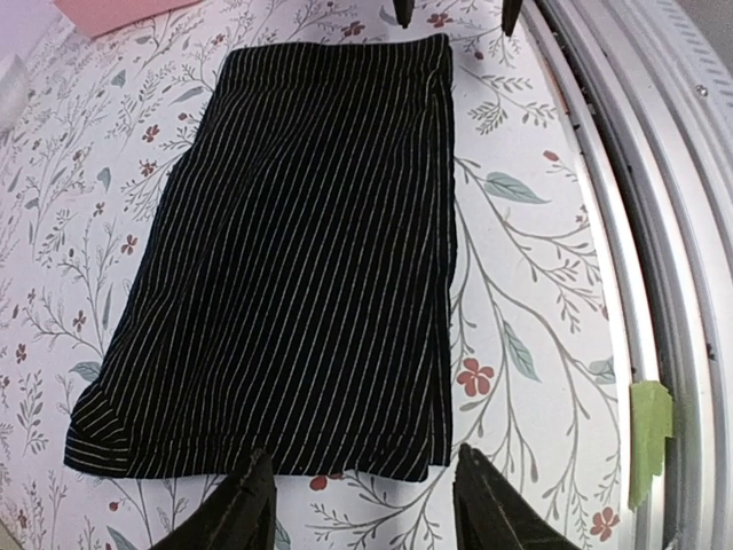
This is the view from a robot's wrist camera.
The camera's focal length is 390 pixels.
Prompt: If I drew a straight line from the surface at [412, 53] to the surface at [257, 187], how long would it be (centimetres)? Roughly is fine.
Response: ~12 centimeters.

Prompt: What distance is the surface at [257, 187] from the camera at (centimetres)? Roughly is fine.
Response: ~20 centimeters.

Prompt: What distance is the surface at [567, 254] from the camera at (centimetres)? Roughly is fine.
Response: ~17 centimeters.

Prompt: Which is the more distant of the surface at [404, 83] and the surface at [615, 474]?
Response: The surface at [404, 83].

